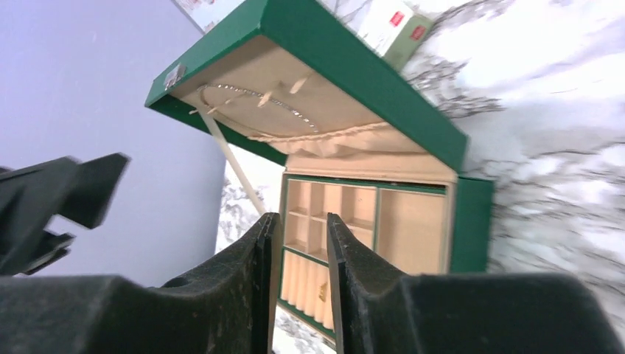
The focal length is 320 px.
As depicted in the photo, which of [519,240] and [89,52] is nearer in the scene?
[519,240]

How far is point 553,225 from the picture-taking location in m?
0.227

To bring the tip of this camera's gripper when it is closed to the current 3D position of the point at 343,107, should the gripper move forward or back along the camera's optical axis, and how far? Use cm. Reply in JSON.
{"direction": "forward", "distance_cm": 6.0}

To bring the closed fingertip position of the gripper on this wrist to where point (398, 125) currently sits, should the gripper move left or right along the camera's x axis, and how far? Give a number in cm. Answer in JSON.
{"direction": "right", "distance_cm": 5.3}

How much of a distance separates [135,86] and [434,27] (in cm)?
55.9

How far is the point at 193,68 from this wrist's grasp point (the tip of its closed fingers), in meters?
0.114

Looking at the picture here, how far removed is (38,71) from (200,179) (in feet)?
1.095

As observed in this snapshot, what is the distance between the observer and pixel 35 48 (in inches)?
20.75

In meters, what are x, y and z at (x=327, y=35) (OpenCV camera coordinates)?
(0.006, -0.065, 0.145)

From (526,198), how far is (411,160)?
90 millimetres

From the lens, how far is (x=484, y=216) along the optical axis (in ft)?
0.822

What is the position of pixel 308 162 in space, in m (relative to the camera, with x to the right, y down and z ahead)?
(-0.007, -0.019, 0.362)

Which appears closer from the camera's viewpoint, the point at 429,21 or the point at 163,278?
the point at 429,21

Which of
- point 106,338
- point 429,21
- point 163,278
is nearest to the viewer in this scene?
point 106,338

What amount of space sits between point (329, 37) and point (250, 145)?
0.237 m

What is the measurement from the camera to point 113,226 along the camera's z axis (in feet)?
2.081

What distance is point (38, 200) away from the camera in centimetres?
21.0

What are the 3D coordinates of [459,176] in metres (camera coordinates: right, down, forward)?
(0.103, -0.002, 0.227)

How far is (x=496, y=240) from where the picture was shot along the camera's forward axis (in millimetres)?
256

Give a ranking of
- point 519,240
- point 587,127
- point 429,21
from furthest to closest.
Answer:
1. point 429,21
2. point 519,240
3. point 587,127

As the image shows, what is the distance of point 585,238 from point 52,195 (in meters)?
0.358

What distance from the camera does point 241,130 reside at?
345mm

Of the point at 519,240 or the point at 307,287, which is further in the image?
the point at 307,287

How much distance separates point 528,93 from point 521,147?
0.042m

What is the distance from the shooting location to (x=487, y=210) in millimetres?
253

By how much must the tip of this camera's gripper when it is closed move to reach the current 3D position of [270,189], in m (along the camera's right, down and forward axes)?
(-0.069, -0.001, 0.391)

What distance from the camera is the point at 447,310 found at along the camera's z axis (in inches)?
1.23
